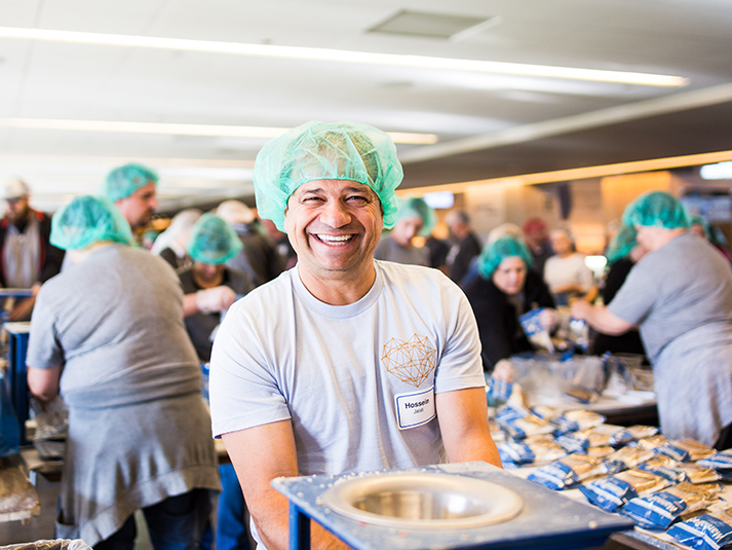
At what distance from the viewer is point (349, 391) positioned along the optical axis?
1.37 metres

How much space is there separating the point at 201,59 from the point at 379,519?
5843 mm

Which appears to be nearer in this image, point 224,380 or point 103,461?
point 224,380

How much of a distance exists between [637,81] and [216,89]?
4.21 m

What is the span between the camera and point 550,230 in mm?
10479

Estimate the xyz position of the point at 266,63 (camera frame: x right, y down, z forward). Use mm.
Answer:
(-883, -1873, 6230)

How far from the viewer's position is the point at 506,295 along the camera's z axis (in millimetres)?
3712

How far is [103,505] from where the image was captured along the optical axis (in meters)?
2.27

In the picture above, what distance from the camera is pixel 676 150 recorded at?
27.4 feet

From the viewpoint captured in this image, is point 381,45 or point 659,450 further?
point 381,45

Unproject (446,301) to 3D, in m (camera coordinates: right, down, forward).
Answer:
(0.17, 0.06, 1.49)

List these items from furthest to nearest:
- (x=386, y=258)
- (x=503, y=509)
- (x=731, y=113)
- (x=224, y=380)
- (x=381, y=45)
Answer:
(x=731, y=113)
(x=381, y=45)
(x=386, y=258)
(x=224, y=380)
(x=503, y=509)

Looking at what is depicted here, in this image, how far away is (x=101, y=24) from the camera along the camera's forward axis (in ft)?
16.5

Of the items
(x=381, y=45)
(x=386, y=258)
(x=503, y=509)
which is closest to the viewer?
(x=503, y=509)

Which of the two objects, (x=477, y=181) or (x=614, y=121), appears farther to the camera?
(x=477, y=181)

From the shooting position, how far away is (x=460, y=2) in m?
4.73

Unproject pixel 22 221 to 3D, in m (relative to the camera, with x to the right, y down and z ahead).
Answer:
(-2.57, -0.40, 5.20)

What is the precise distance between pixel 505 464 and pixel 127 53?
480 centimetres

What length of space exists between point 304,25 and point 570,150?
528 cm

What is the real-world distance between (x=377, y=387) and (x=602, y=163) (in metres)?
8.68

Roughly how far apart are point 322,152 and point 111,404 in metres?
1.34

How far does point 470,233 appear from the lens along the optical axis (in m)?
7.76

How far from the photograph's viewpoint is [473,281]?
377 centimetres
